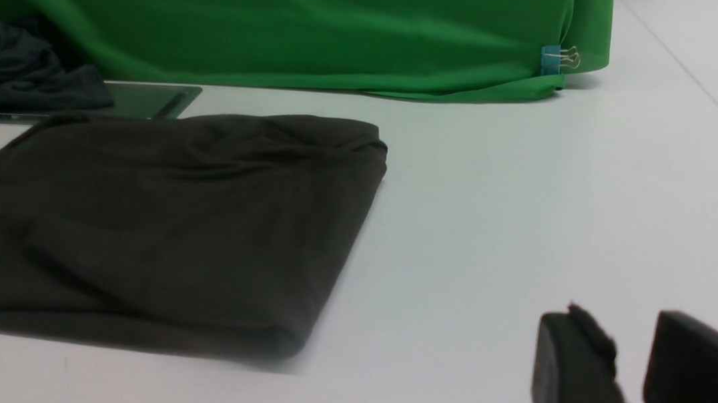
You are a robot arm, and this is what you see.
Q1. Would you say the spot at pixel 217,268 lies more than 90 centimeters from where the camera is? Yes or no?
A1. No.

Q2. What's the depth to the spot at pixel 628,28 in cm? A rough figure will do.
A2. Roughly 87 centimeters from the viewpoint.

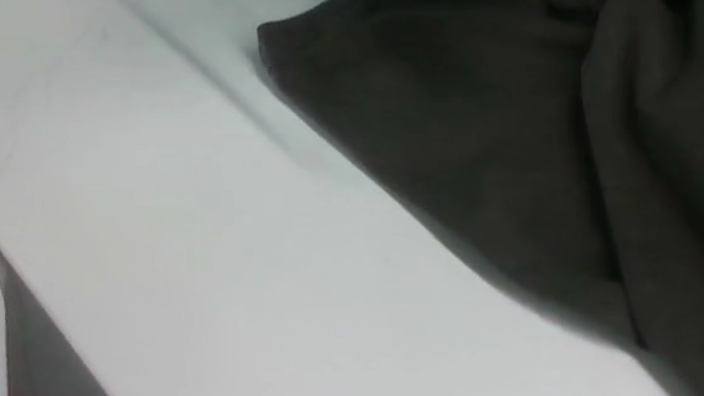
Q3. Would you say the spot at pixel 45,153 lies more than 100 centimeters from where the camera is? Yes or no?
A3. No.

Q4. What's the depth to the spot at pixel 587,217 in cm? A rough figure will do.
A4. Roughly 46 centimeters from the viewpoint.

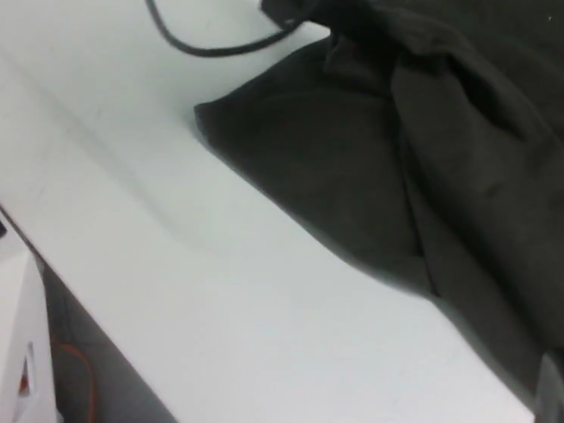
Q5. Would you say the spot at pixel 115,288 lies more than 24 centimeters from where the camera is? Yes or no?
A5. Yes.

Q6. What's the depth to the spot at pixel 276,93 in cm? A rough figure will do.
A6. Roughly 55 centimeters from the viewpoint.

